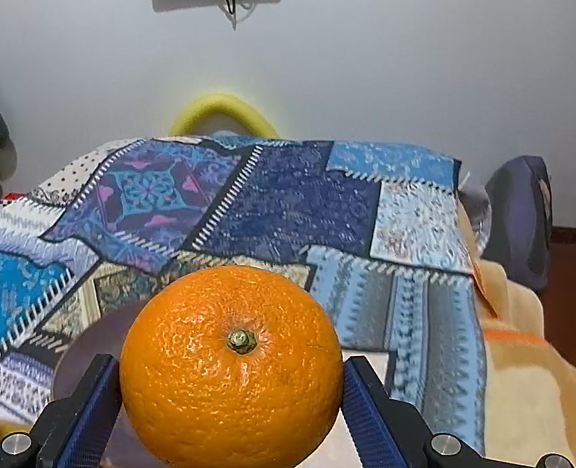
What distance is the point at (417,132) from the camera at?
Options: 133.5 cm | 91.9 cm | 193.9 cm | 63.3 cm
133.5 cm

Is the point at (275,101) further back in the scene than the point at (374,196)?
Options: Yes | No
Yes

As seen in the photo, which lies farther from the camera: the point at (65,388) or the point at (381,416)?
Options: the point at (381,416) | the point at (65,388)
the point at (65,388)

